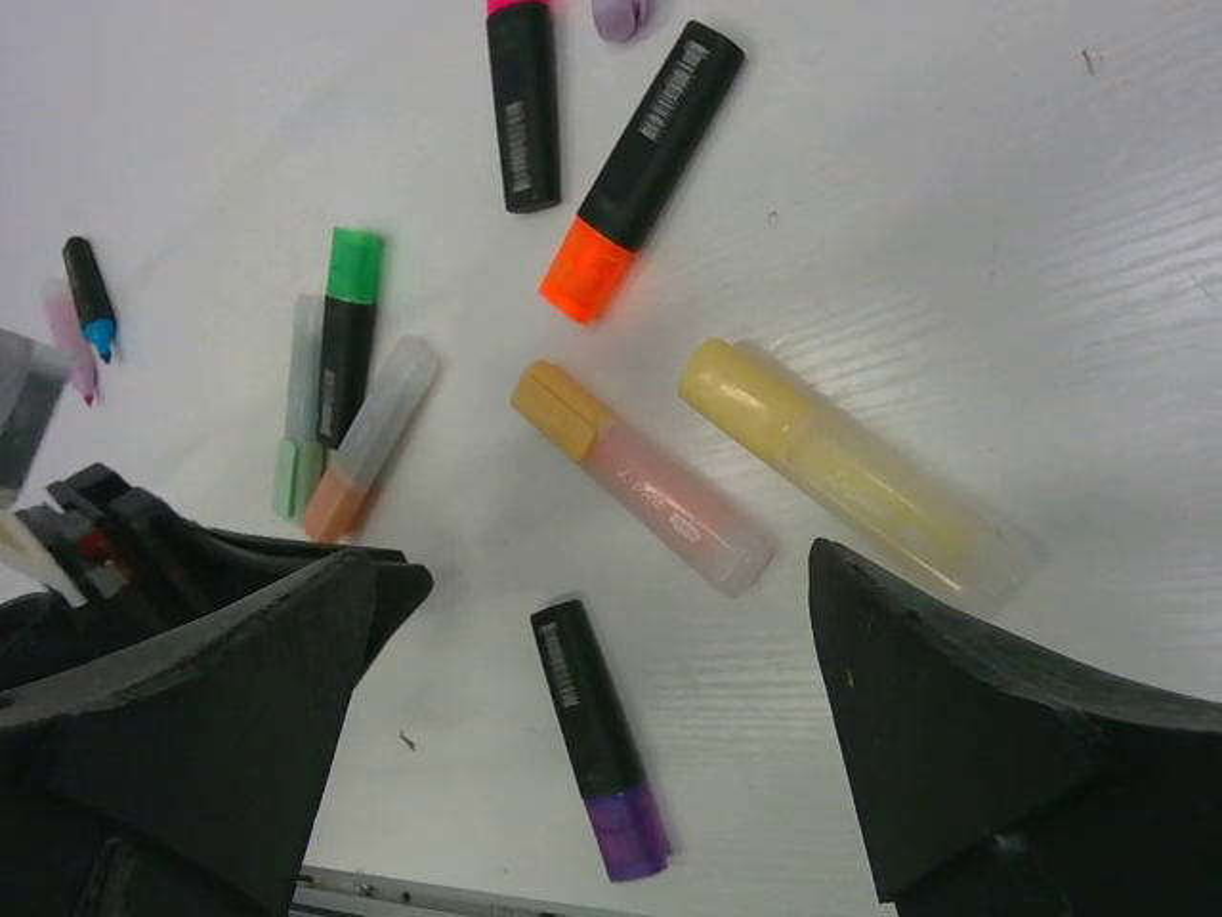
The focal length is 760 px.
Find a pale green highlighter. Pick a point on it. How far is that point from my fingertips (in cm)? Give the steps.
Where the fingertips would meet: at (588, 561), depth ≈ 14.9 cm
Pale green highlighter: at (298, 457), depth ≈ 37.8 cm
Forward = object depth − fingertip depth = 37.8 − 14.9 = 22.9 cm
Right of the fingertips ≈ -15.4 cm
Down from the fingertips ≈ -2.2 cm
Distance = √(forward² + right² + down²) = √(22.9² + (-15.4)² + (-2.2)²) = 27.7 cm
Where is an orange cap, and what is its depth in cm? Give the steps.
Pixel: (587, 272)
Edges: (563, 313), (607, 236)
Apparent size = √((607 − 563)² + (313 − 236)²) = 89 px
True size ≈ 3.1 cm
Distance = focal length × true size / apparent size = 760 × 3.1 / 89 = 26.5 cm
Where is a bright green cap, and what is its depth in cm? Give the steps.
Pixel: (354, 276)
Edges: (351, 300), (359, 230)
Apparent size = √((359 − 351)² + (300 − 230)²) = 70 px
True size ≈ 3.1 cm
Distance = focal length × true size / apparent size = 760 × 3.1 / 70 = 33.7 cm
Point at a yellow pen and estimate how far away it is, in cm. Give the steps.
Pixel: (961, 558)
Edges: (689, 362), (1010, 592)
Apparent size = √((1010 − 689)² + (592 − 362)²) = 395 px
True size ≈ 11.5 cm
Distance = focal length × true size / apparent size = 760 × 11.5 / 395 = 22.1 cm
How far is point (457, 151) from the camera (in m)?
0.315
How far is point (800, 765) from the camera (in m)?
0.250
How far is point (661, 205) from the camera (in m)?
0.256
